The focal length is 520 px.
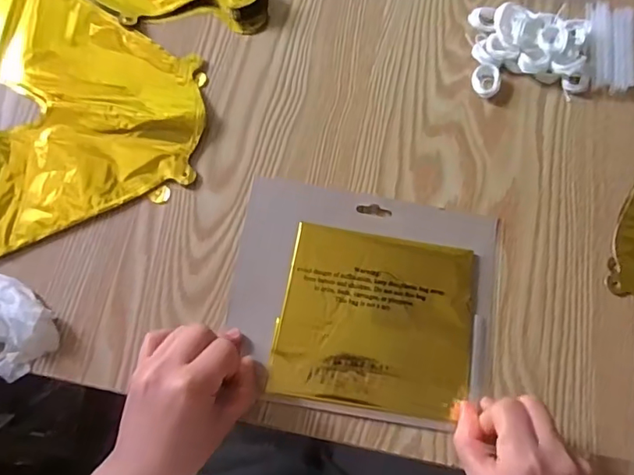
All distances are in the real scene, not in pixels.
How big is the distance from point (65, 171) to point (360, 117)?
9.64 inches

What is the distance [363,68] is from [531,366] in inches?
10.98

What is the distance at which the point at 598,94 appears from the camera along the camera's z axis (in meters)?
0.45

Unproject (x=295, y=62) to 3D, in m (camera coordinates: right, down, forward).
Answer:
(-0.019, -0.153, 0.459)

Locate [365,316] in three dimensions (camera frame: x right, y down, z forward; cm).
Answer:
(3.5, 5.8, 38.2)

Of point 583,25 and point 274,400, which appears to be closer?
point 274,400

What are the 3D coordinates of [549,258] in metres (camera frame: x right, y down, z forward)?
(0.180, 0.017, 0.405)

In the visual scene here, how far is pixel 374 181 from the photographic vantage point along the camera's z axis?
42.3 centimetres

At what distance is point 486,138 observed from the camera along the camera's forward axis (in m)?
0.43

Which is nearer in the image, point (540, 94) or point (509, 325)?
point (509, 325)

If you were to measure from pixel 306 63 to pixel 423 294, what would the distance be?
226 mm

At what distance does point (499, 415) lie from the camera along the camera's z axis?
323 mm

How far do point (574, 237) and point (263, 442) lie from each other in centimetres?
34.0

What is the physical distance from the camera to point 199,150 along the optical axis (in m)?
0.43

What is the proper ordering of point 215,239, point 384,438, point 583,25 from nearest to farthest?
point 384,438
point 215,239
point 583,25

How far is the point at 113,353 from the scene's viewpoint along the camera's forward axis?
0.38m

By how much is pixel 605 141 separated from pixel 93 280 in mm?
427

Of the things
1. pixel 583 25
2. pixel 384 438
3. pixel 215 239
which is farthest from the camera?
pixel 583 25

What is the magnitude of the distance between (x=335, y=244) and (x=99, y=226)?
0.19m

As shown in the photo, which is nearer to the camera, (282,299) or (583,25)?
(282,299)

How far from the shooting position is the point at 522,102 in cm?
44.5

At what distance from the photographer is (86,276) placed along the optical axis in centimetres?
39.7

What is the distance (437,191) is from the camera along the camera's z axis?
1.381 feet
